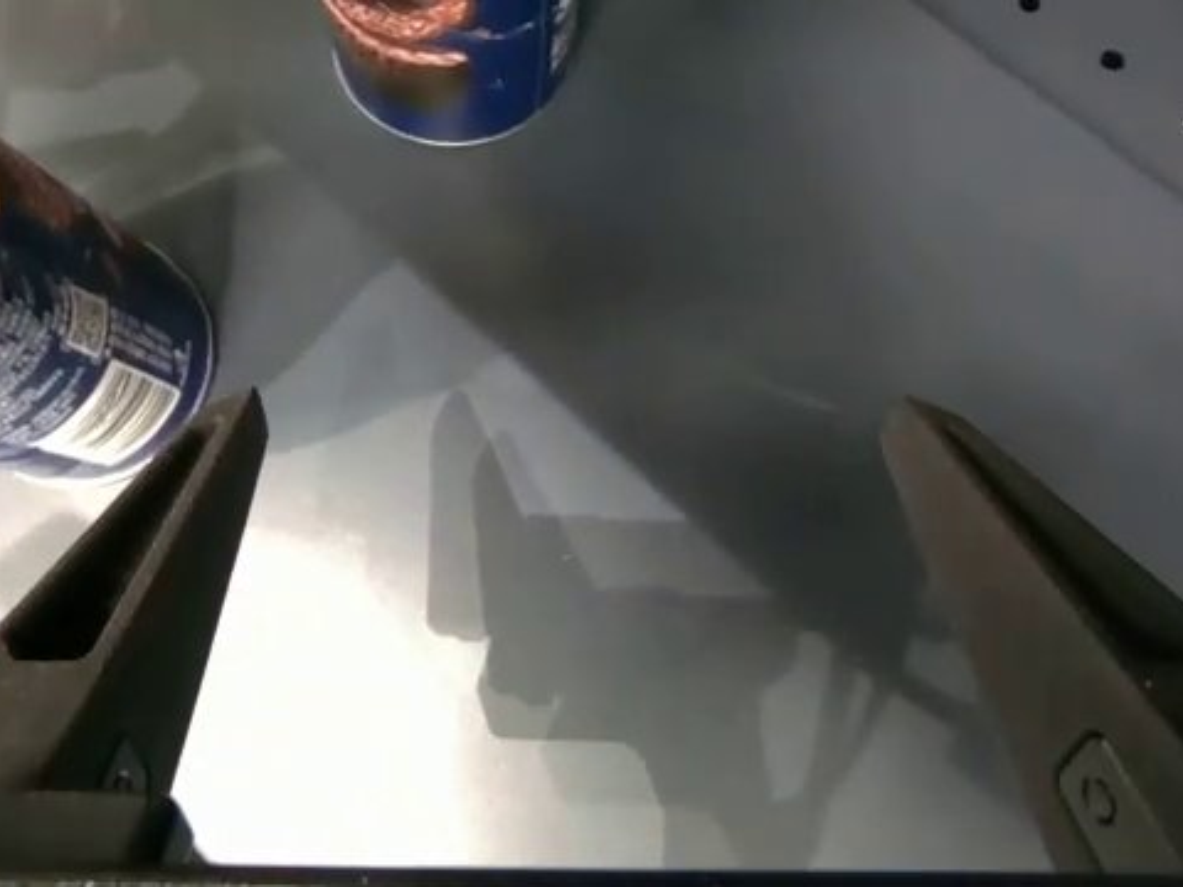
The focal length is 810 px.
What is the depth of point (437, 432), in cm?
21.7
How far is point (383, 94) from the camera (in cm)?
21.6
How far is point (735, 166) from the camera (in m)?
0.229
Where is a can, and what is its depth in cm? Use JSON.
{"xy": [447, 62], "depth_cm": 19.5}
